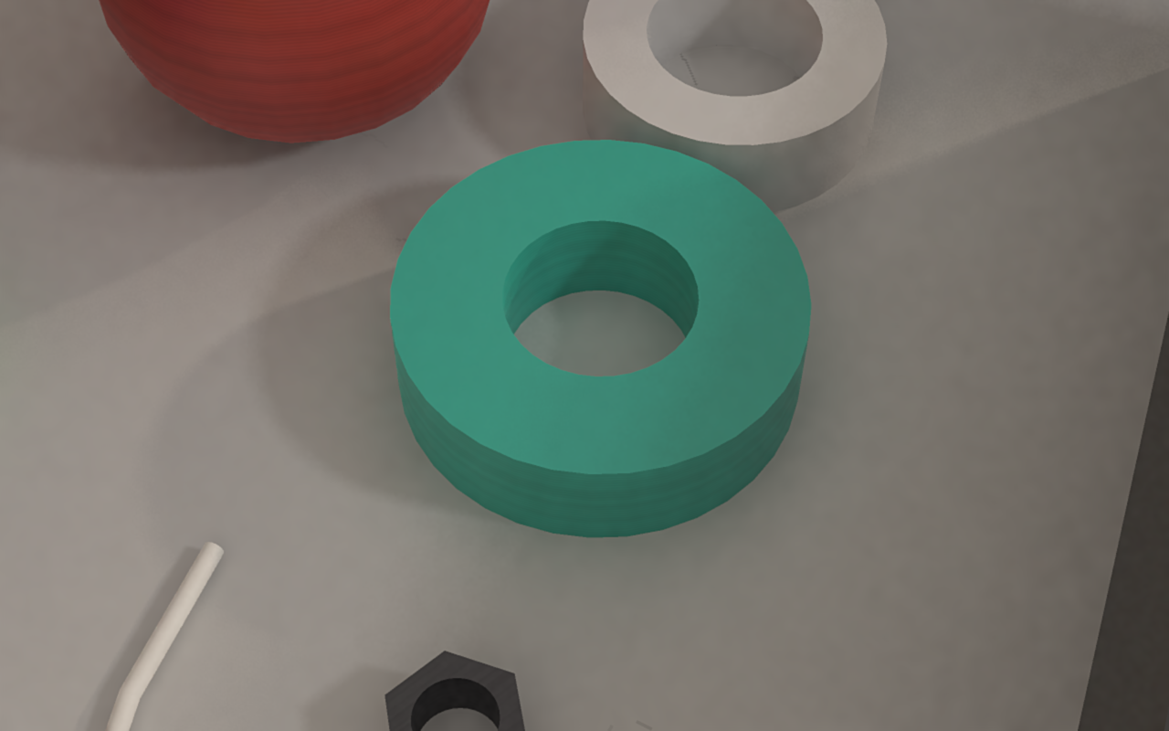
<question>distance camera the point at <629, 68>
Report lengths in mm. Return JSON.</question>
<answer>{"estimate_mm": 338}</answer>
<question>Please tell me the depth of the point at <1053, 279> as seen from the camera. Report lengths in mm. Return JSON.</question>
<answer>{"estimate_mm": 335}</answer>
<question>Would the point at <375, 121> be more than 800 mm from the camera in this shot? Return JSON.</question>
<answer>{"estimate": false}</answer>
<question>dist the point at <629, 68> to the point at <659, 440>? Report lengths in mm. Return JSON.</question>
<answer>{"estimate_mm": 80}</answer>
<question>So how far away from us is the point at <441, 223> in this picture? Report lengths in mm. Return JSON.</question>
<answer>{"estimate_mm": 317}</answer>
